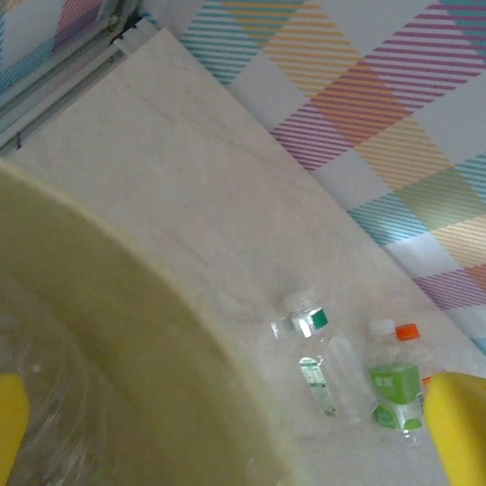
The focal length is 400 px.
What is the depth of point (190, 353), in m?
0.119
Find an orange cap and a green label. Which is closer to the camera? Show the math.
Orange cap: pixel (408, 331), depth ≈ 56.5 cm
Green label: pixel (310, 367), depth ≈ 46.7 cm
Comparison: 46.7 < 56.5
Closer: green label
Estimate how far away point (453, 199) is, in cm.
52.1
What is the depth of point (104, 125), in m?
0.440
